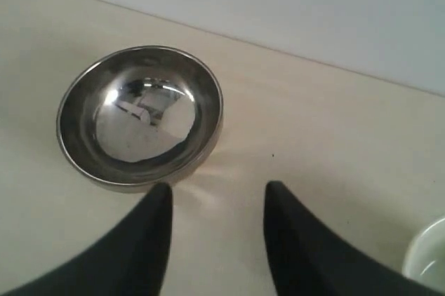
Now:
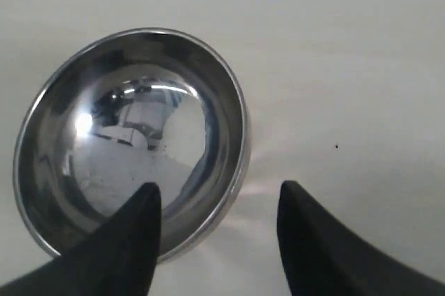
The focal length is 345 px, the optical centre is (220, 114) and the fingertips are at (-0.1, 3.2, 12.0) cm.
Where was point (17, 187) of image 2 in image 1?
[58, 123]
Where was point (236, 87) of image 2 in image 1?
[220, 96]
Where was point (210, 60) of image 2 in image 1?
[208, 78]
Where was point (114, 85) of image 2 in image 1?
[139, 78]
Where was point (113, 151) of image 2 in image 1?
[127, 120]
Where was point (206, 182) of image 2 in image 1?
[185, 150]
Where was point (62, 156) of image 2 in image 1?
[91, 113]
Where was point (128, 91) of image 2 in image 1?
[147, 85]
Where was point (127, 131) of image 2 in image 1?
[139, 109]
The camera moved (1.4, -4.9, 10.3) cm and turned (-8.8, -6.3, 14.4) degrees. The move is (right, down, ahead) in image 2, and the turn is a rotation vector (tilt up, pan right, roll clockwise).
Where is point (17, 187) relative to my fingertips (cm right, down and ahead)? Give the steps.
Same point in image 1: (58, 123)
Lens distortion: small
With the camera's turn undone = (58, 123) rotated by (8.8, 6.3, -14.4) degrees = (102, 105)
Disparity in x = 102 − 17 = 85 px
Pixels from centre = 102 − 220 = -118 px
Depth = (focal length × move right − pixels from centre × move ahead) ÷ disparity = (345 × 1.4 − (-118) × 10.3) ÷ 85 = (483 − (-1215.4)) ÷ 85 = 1698.4 ÷ 85 = 20.0 cm
Right of the camera ≈ -11.6 cm
Down from the camera ≈ 4.2 cm
From the fingertips = (right, down, depth) − fingertips = (-11.6, 4.2, 20.0) − (-0.1, 3.2, 12.0) = (-11.5, 1.0, 8.0) cm
Between the fingers? no
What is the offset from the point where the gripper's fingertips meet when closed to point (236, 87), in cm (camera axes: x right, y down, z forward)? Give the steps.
Same point in image 1: (220, 96)
Lens distortion: small
With the camera's turn undone = (220, 96) rotated by (8.8, 6.3, -14.4) degrees = (247, 38)
Disparity in y = 38 − 87 = -49 px
Pixels from centre = 38 − 114 = -76 px
Depth = (focal length × move down − pixels from centre × move ahead) ÷ disparity = (345 × (-4.9) − (-76) × 10.3) ÷ (-49) = (-1690.5 − (-782.8)) ÷ (-49) = -907.7 ÷ (-49) = 18.5 cm
Right of the camera = (x − centre x) × depth ÷ focal length = (236 − 220) × 18.5 ÷ 345 = 0.9 cm
Down from the camera = (y − centre y) × depth ÷ focal length = (87 − 114) × 18.5 ÷ 345 = -1.4 cm
From the fingertips = (right, down, depth) − fingertips = (0.9, -1.4, 18.5) − (-0.1, 3.2, 12.0) = (1.0, -4.6, 6.5) cm
Between the fingers? no
